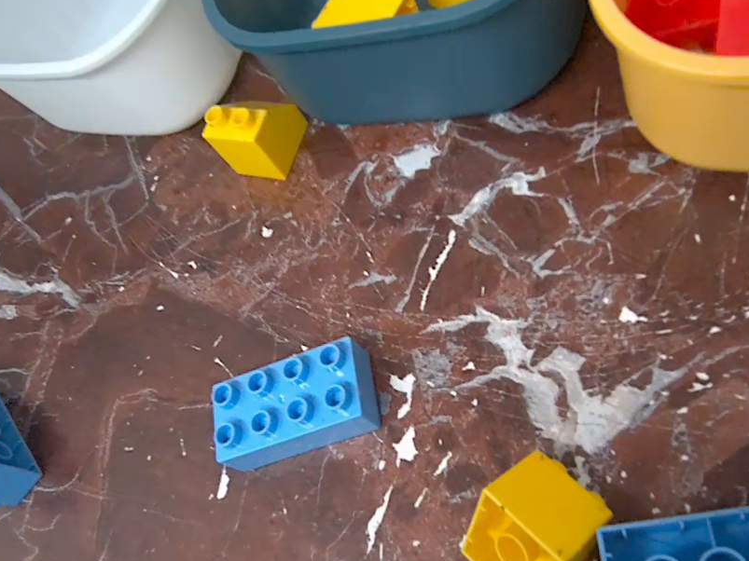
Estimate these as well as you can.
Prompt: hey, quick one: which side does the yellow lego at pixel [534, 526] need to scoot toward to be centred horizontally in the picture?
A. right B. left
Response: B

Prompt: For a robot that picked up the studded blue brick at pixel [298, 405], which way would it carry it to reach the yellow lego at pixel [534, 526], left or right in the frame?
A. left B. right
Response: B

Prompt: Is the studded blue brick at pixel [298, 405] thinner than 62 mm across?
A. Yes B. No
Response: A

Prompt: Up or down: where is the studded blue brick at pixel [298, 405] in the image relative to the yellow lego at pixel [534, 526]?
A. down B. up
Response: B

